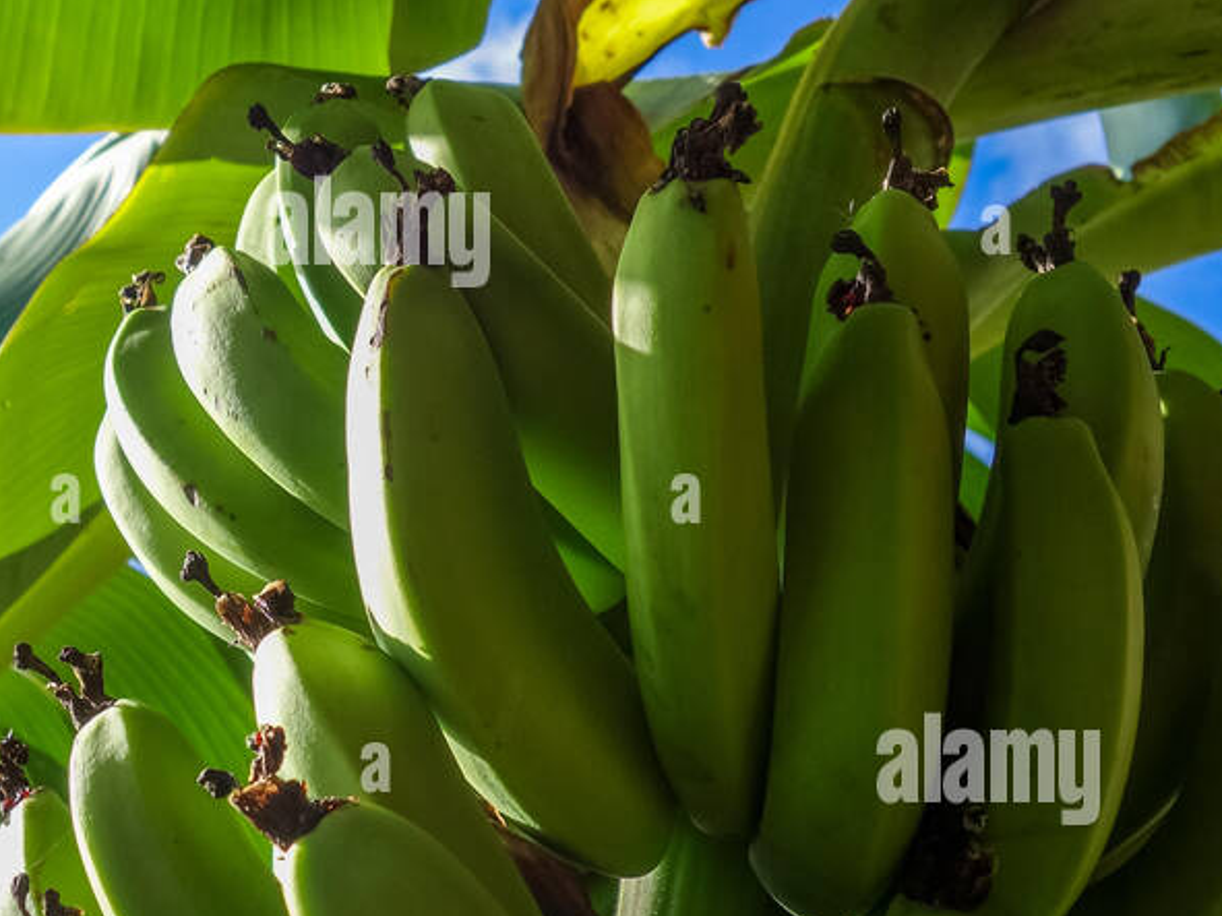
The actual length of the green banana at (699, 474) is close to 17.0 cm.
In reality, the green banana at (699, 474) is 3.3 cm wide.
From the lens, the green banana at (699, 474) is about 53.8 cm away.
